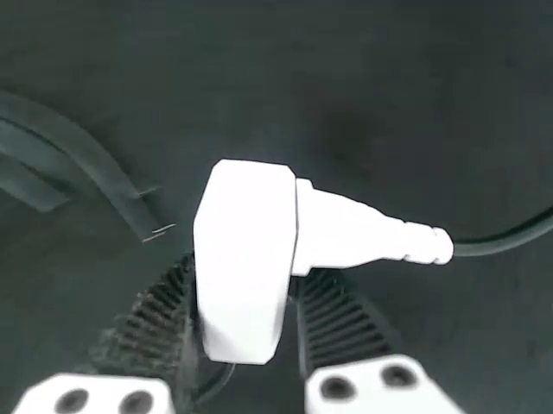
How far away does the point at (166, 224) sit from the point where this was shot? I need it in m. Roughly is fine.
about 0.18 m

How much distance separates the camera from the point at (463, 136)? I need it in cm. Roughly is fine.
about 21 cm

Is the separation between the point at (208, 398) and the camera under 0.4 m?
yes

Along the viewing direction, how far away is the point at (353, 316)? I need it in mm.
about 94 mm

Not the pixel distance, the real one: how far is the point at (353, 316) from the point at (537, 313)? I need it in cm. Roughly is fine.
about 21 cm

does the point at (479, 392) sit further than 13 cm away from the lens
yes

